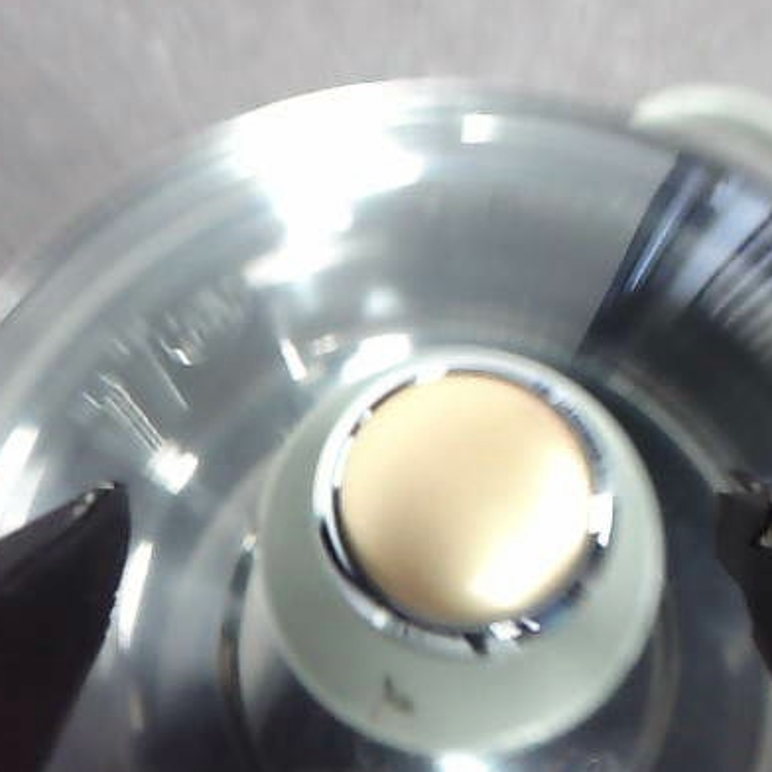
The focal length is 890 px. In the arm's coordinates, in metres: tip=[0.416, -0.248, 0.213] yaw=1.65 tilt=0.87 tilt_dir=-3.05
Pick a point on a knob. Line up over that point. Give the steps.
Knob: at (463, 518)
Spot straight below the gripper: (428, 508)
Error right in the picture ≈ 0.005 m
Error up in the picture ≈ -0.001 m
Picture right, in the arm's axes = (cos(yaw), sin(yaw)) = (cos(1.65), sin(1.65)) = (-0.079, 0.997)
Picture up, in the arm's axes = (-sin(yaw), cos(yaw)) = (-0.997, -0.079)
Move = error right × picture right + error up × picture up = 0.005 × (-0.079, 0.997) + (-0.001) × (-0.997, -0.079) = (0.001, 0.005) m
New position = tip + move = (0.416, -0.248) + (0.001, 0.005) = (0.417, -0.243) m
Distance to move = √(0.001² + 0.005²) = 0.005 m
Lined up already (within 0.02 m)? 0.005 < 0.02, so yes
